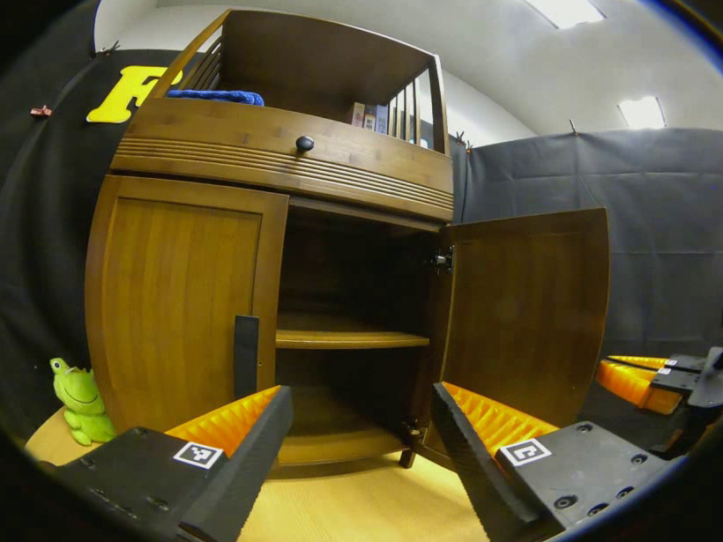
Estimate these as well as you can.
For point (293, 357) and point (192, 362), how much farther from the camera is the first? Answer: 47.1 centimetres
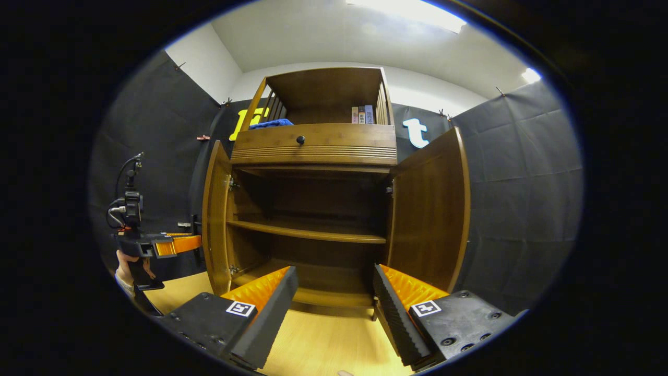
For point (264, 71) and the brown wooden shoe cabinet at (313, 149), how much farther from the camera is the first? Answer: 116.7 centimetres
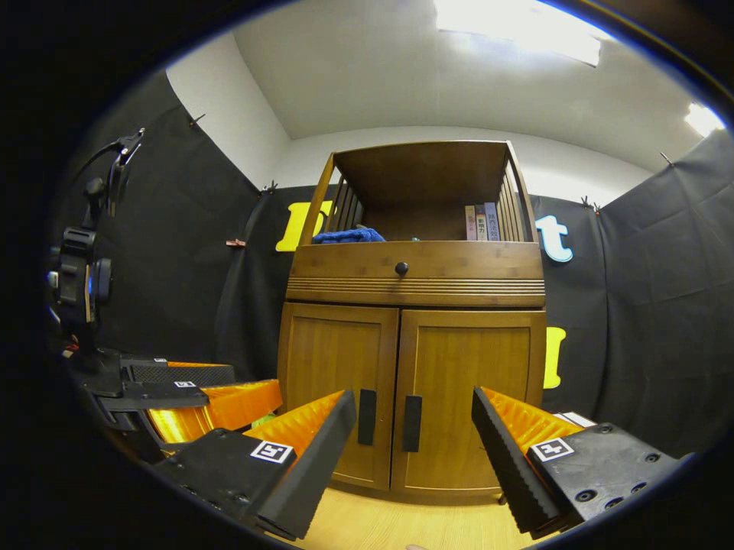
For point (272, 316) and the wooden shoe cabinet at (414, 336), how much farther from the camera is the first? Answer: 57.0 centimetres
